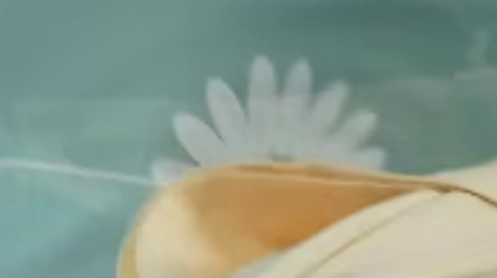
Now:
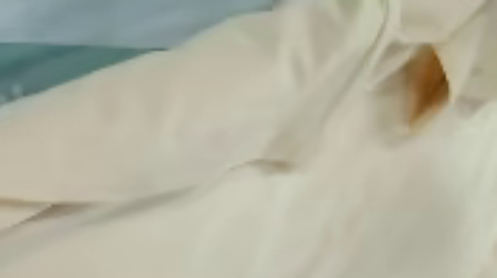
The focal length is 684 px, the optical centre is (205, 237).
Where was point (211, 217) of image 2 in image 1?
out of view
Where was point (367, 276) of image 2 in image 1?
out of view
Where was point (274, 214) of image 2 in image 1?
out of view
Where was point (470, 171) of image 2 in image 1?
out of view
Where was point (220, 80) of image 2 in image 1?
out of view
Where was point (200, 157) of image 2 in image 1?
out of view
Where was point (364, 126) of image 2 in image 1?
out of view
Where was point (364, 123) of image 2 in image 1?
out of view
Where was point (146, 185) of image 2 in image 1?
out of view
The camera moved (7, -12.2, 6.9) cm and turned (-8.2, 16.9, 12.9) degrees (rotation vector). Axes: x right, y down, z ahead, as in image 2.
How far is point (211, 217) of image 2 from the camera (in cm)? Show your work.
Match in image 1: out of view, so can't triangulate
Estimated depth ≈ 32.8 cm
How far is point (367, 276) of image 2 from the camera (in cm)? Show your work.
Match in image 1: out of view, so can't triangulate
Estimated depth ≈ 44.7 cm
